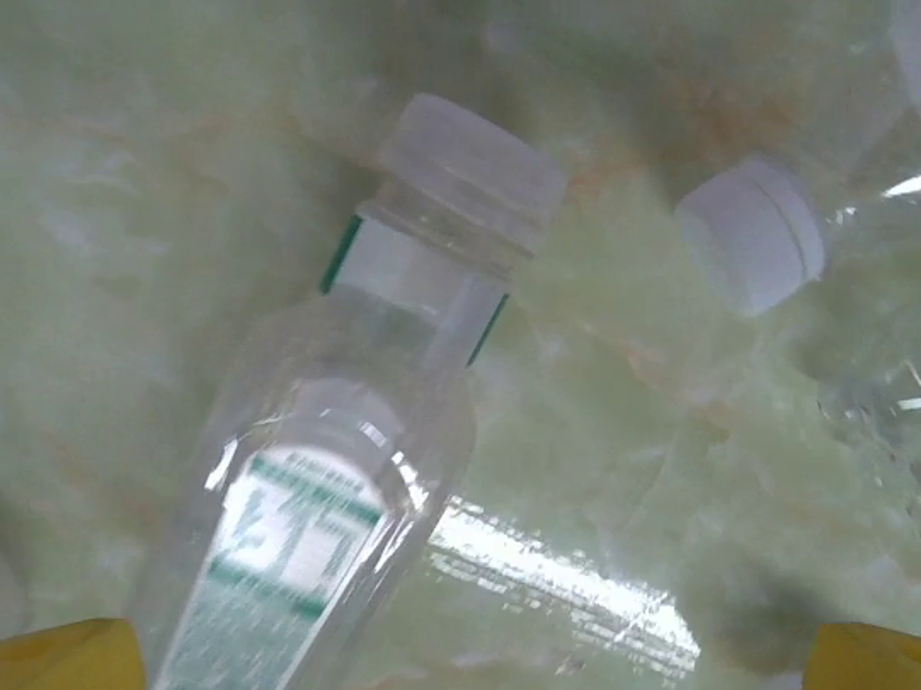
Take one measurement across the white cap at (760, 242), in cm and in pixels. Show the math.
Physical size ≈ 3.1 cm
Edge pixels: (719, 173), (791, 293)
Apparent size = √((791 - 719)² + (293 - 173)²) = 140 px
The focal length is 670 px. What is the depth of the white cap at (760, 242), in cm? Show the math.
Depth = focal length × physical size / apparent size = 670 × 3.1 / 140 = 14.8 cm
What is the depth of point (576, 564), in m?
0.213
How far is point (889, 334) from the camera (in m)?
0.193
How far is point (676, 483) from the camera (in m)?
0.206
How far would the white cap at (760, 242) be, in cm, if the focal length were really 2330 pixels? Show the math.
Depth = focal length × physical size / apparent size = 2330 × 3.1 / 140 = 51.6 cm
